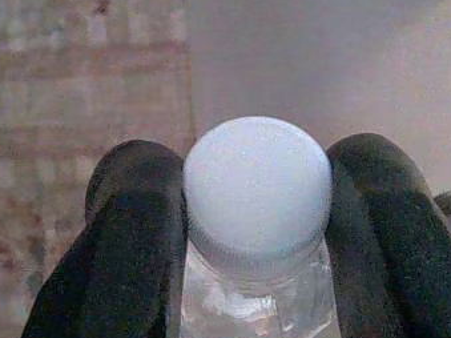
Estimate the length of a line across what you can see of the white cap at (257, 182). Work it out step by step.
Actual size ≈ 2.8 cm
Opposite edges: (257, 117), (257, 278)
Apparent size = 278 - 117 = 161 px
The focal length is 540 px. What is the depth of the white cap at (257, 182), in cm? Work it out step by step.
Distance = focal length · actual size / apparent size = 540 · 2.8 / 161 = 9.4 cm
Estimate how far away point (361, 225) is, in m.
0.075
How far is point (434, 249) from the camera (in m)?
0.064
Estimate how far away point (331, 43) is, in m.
0.614
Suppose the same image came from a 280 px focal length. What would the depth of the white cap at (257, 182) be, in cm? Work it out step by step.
Distance = focal length · actual size / apparent size = 280 · 2.8 / 161 = 4.9 cm
